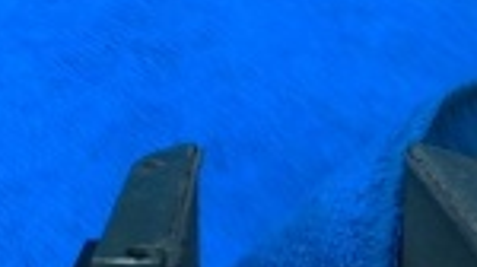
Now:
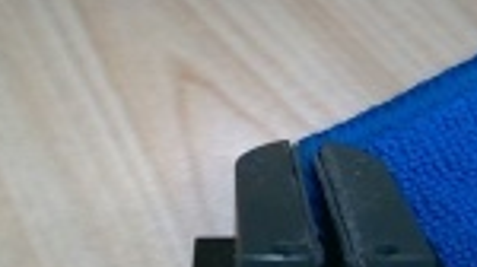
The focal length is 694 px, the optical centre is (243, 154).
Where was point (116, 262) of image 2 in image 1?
out of view
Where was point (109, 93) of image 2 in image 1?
out of view
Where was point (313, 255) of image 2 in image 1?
on the gripper
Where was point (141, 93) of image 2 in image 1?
out of view
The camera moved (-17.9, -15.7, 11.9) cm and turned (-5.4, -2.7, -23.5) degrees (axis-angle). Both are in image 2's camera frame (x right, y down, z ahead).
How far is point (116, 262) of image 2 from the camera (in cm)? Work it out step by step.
Same point in image 1: out of view, so can't triangulate
Depth by eye ≈ 11.9 cm
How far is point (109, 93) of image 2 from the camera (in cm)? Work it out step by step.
Same point in image 1: out of view, so can't triangulate
Depth by eye ≈ 13.6 cm
